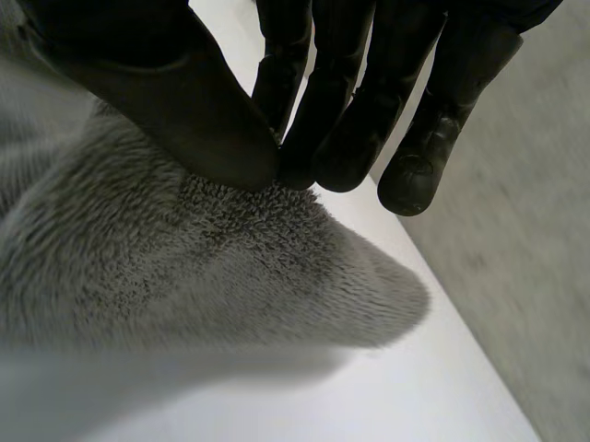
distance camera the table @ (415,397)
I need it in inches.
13.8
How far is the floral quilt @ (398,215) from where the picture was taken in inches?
No floral quilt in this image.
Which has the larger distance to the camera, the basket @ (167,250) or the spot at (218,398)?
Not in frame.
